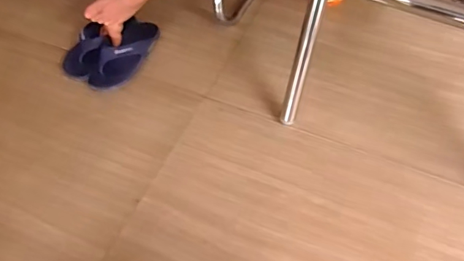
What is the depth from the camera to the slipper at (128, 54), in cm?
119.2
